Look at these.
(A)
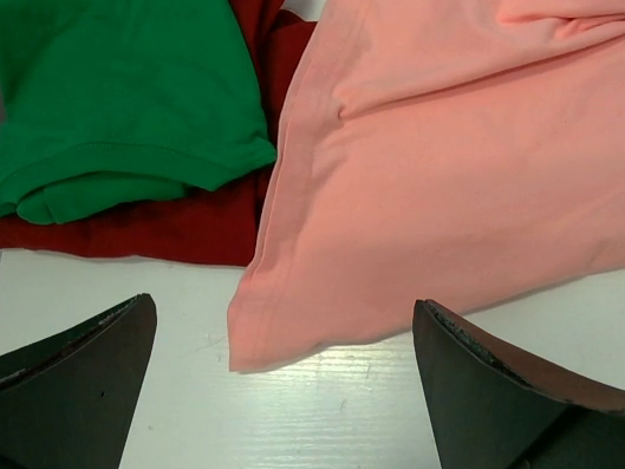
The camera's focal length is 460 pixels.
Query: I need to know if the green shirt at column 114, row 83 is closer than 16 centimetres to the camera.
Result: No.
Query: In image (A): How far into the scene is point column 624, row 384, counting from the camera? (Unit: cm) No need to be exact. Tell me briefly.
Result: It's 26 centimetres away.
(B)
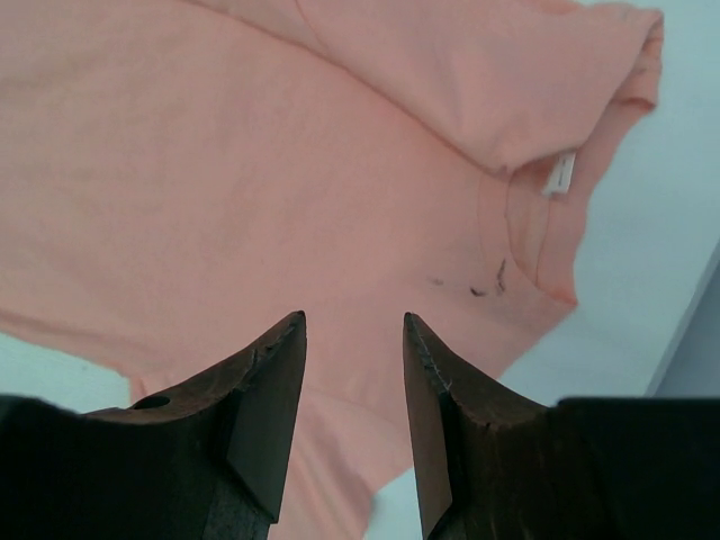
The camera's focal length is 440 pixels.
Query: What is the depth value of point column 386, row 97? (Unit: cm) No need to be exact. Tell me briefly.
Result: Estimated at 29 centimetres.
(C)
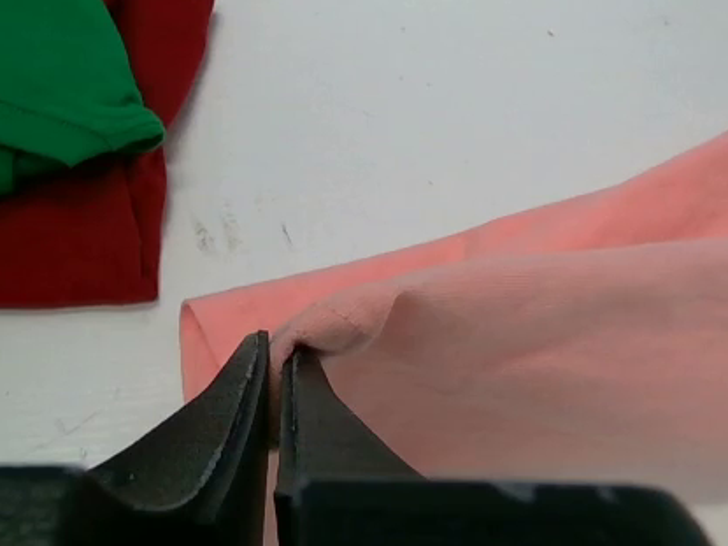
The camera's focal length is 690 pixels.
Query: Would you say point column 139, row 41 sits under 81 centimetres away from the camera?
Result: Yes.
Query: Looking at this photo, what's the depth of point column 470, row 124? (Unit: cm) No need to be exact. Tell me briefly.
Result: 38 centimetres.
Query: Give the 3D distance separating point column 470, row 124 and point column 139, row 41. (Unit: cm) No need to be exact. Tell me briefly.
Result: About 18 centimetres, straight-line.
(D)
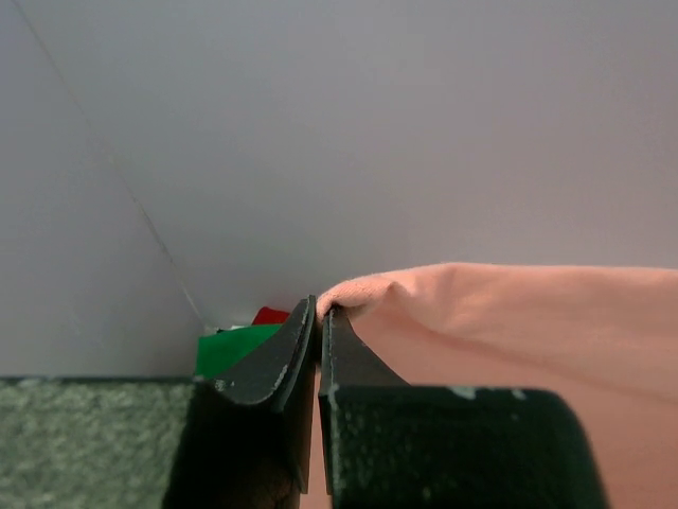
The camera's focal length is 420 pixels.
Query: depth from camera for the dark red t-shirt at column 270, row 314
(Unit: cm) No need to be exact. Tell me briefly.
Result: I'd estimate 58 centimetres.
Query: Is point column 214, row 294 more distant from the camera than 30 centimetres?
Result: Yes.
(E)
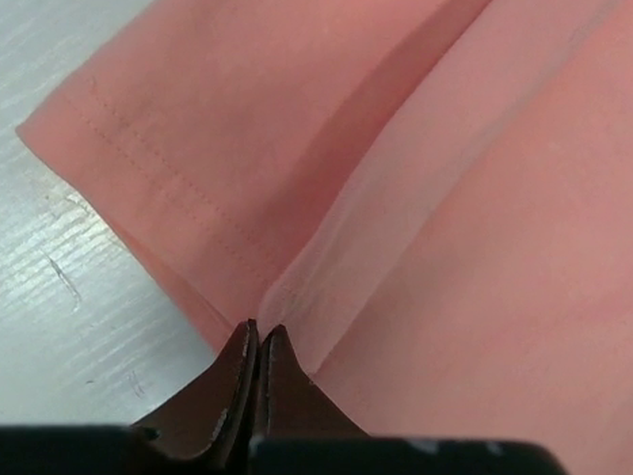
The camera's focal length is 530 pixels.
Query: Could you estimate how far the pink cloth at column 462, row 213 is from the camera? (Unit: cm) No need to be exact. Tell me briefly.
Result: Maybe 19 centimetres.
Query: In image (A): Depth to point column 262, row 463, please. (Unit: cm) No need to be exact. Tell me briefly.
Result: Somewhere near 28 centimetres.
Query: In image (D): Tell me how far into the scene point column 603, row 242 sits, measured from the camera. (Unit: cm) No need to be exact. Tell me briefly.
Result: I'd estimate 41 centimetres.
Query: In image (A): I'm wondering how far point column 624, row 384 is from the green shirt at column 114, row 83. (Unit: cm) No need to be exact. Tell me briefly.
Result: It's about 38 centimetres.
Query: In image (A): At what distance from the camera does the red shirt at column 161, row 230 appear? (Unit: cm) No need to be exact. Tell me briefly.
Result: I'd estimate 33 centimetres.
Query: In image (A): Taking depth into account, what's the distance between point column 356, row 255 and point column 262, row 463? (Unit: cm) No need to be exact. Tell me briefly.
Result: Around 15 centimetres.
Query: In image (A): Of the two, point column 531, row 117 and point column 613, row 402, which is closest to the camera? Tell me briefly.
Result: Should be point column 613, row 402.
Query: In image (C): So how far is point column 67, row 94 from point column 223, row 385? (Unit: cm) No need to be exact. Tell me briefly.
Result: Just about 22 centimetres.
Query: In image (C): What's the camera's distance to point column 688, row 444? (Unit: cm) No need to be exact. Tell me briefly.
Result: Roughly 27 centimetres.
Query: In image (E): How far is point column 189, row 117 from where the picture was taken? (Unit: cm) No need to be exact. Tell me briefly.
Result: Maybe 17 centimetres.
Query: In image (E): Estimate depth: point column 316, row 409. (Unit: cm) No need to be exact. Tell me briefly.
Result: It's 8 centimetres away.
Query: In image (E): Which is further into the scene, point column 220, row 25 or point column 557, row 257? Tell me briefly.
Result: It would be point column 557, row 257.
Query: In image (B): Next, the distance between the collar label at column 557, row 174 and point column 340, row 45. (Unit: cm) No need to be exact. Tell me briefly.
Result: approx 16 centimetres
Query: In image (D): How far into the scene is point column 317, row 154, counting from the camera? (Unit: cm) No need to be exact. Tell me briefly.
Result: 40 centimetres or so.
